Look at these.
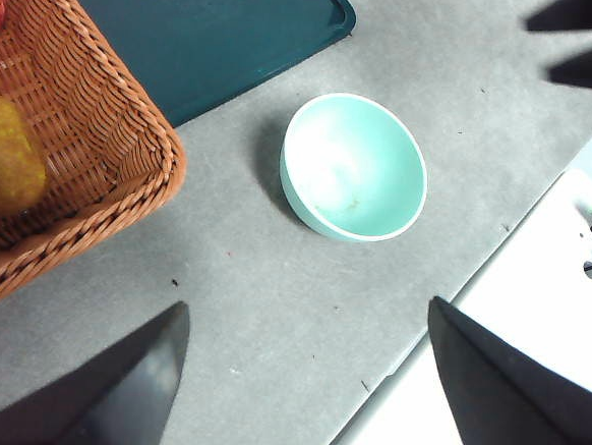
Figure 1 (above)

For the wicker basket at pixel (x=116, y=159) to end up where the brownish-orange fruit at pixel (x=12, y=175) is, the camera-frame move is 3.7 cm left, 1.4 cm down and 5.0 cm back.
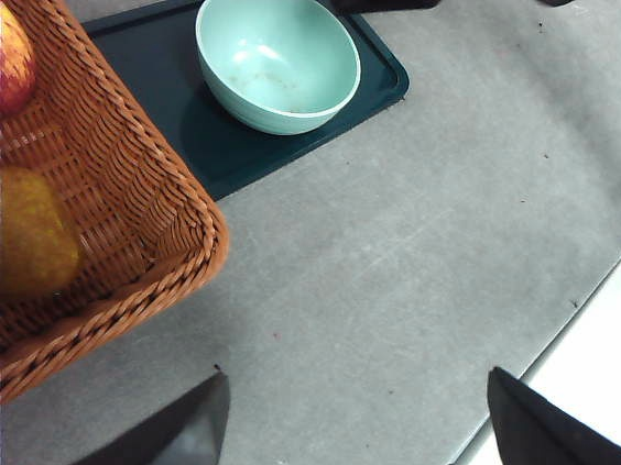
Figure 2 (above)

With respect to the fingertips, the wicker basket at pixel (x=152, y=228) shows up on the left side of the frame.
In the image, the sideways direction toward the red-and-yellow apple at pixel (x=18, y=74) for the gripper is left.
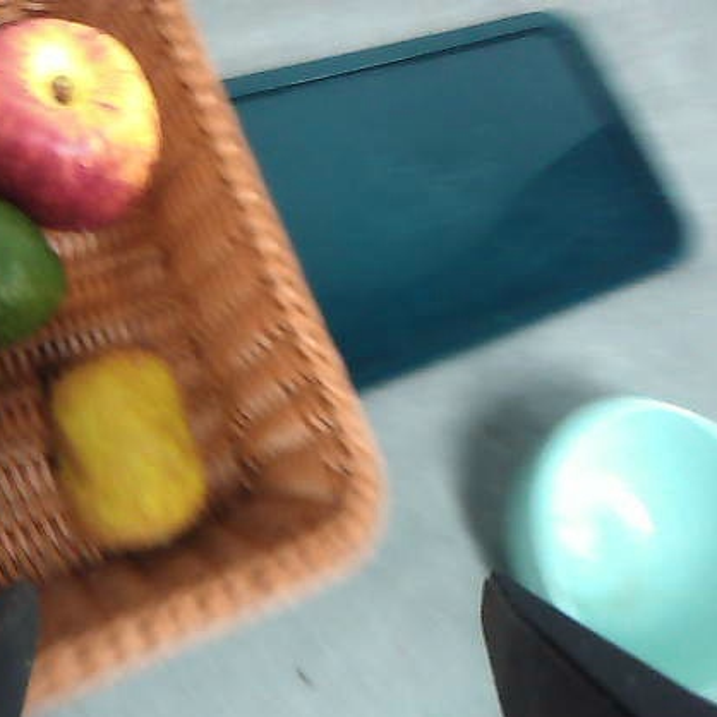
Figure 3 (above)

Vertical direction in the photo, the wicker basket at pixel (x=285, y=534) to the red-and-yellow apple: up.
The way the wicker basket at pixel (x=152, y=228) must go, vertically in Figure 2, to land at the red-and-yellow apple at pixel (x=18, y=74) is up.
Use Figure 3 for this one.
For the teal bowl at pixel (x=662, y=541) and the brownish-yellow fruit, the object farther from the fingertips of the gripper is the teal bowl.
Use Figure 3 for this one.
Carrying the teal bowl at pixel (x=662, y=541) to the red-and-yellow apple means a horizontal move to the left in the frame.
